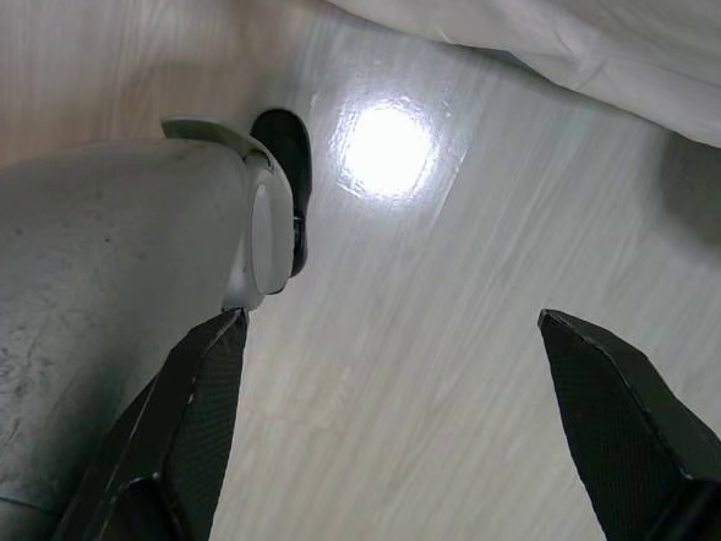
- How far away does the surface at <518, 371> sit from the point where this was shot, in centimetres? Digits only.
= 66.8
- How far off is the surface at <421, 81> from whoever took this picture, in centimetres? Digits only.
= 53.0
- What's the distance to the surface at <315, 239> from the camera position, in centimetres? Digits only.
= 58.7
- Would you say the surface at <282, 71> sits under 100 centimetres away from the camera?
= Yes.
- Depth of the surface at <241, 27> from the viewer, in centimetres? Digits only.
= 50.3
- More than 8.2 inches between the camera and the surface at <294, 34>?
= Yes.
